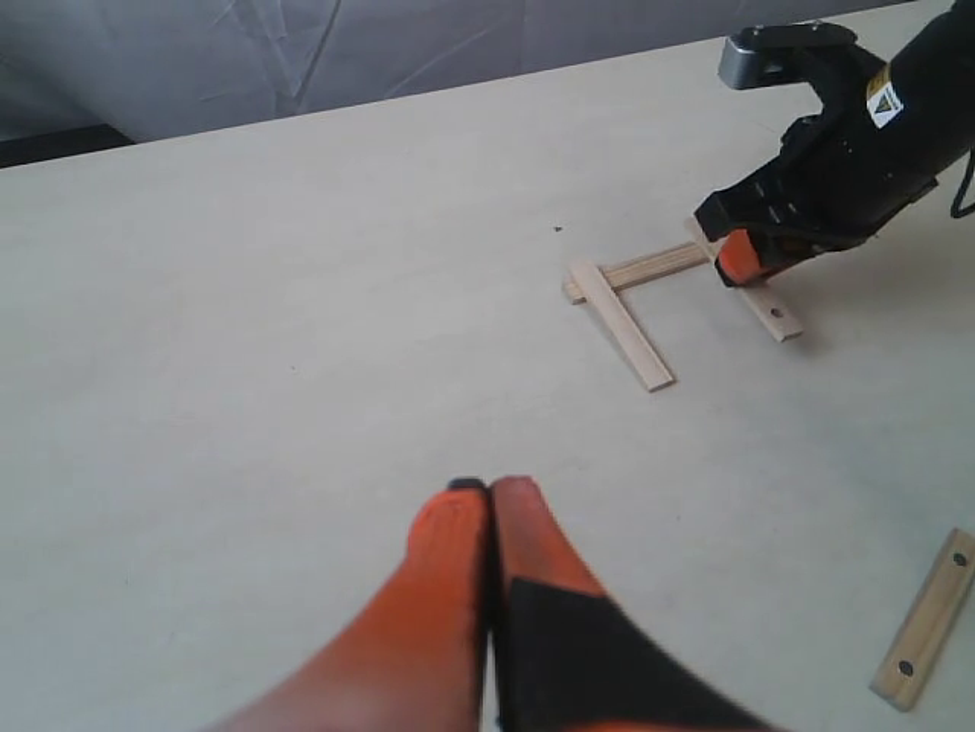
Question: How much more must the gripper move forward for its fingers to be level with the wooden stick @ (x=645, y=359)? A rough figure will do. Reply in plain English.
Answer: Estimated 36 cm.

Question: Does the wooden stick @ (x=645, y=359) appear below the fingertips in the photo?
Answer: No.

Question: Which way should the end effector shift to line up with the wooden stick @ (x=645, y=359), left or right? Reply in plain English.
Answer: Right!

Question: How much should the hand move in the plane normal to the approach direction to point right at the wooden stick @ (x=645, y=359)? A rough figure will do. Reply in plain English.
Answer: You'd move 10 cm right and 12 cm down.

